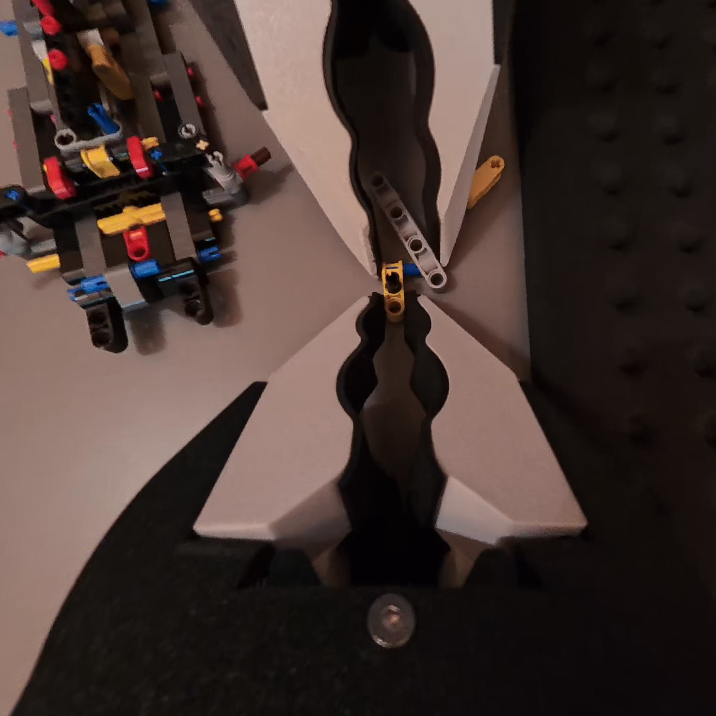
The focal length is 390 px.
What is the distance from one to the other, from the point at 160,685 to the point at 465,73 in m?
0.145

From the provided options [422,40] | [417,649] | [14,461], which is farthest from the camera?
[14,461]

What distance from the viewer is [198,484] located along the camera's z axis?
0.248 feet

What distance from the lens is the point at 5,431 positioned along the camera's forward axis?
0.159 m

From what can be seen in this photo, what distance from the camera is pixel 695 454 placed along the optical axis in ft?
0.359

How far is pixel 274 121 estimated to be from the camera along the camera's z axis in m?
0.116

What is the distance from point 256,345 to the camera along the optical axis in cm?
15.5

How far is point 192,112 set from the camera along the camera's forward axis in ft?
0.555

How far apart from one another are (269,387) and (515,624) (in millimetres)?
69

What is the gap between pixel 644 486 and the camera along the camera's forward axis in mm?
110

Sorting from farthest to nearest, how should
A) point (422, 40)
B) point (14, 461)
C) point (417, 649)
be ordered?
point (14, 461) → point (422, 40) → point (417, 649)

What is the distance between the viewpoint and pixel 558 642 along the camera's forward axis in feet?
0.152

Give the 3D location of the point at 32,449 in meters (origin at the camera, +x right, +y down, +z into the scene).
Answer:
(-0.116, 0.032, 0.157)

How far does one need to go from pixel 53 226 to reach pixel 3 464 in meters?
0.089

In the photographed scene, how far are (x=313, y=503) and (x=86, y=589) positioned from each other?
33 mm

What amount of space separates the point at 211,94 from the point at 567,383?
194 mm

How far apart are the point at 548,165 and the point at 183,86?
156 mm

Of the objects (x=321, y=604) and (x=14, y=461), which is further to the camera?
(x=14, y=461)

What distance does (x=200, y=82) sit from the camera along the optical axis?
182 mm

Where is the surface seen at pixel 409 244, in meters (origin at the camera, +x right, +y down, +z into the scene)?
(0.021, -0.045, 0.150)

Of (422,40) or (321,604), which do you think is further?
(422,40)

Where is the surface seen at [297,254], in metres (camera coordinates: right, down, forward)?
(-0.023, -0.043, 0.161)
